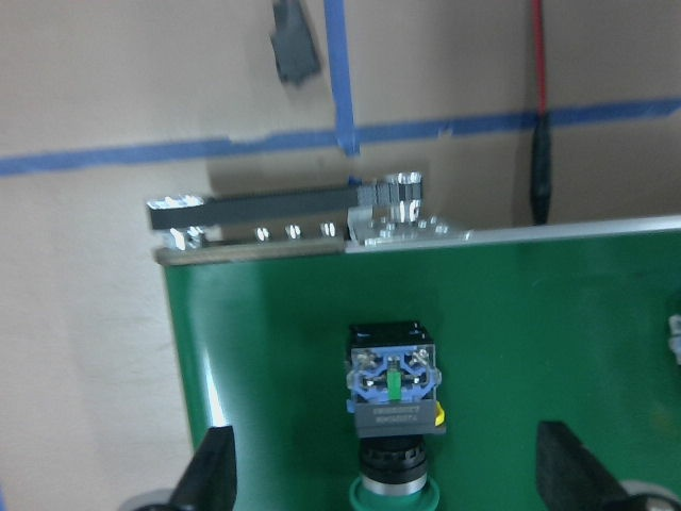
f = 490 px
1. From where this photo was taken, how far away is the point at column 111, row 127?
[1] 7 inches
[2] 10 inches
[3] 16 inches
2
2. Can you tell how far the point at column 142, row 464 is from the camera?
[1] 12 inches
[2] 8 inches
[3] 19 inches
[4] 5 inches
1
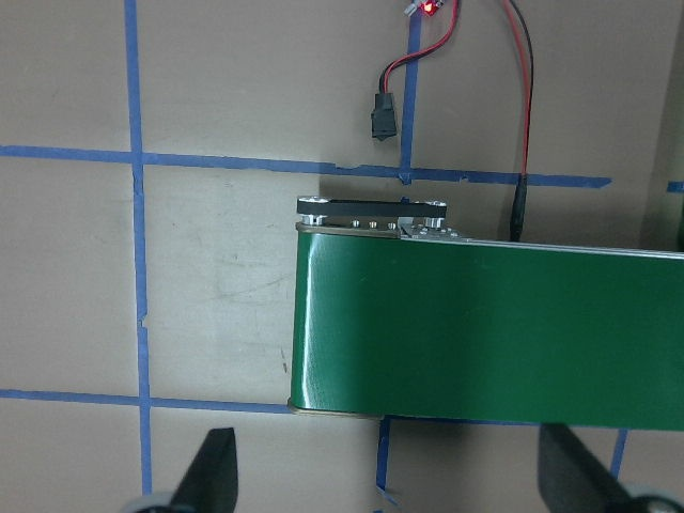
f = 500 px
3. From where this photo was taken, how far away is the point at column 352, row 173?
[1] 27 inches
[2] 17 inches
2
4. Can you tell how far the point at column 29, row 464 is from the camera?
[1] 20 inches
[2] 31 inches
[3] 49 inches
1
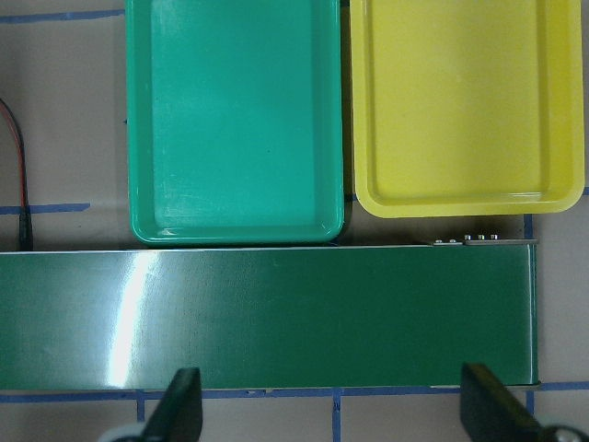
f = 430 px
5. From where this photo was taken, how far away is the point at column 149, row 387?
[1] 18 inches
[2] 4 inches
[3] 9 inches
1
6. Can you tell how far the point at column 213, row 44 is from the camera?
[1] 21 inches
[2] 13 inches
1
